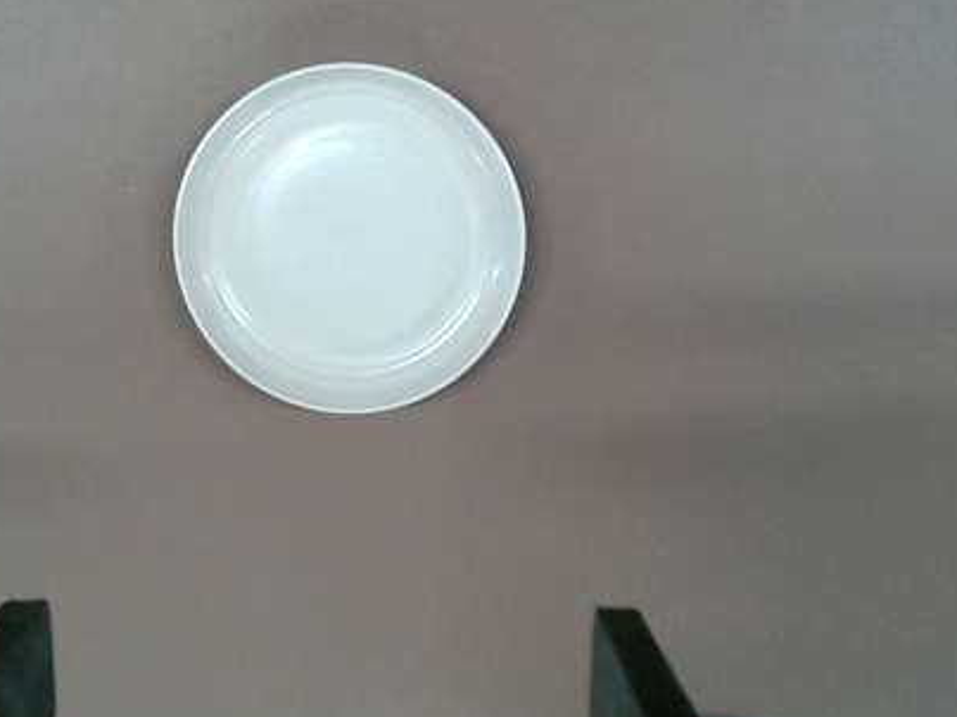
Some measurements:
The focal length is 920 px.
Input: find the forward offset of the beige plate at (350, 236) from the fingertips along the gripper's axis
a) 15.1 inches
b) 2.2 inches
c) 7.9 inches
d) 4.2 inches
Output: a
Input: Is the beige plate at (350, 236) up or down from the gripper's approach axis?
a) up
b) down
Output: a
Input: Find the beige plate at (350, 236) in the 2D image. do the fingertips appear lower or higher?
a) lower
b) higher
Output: a
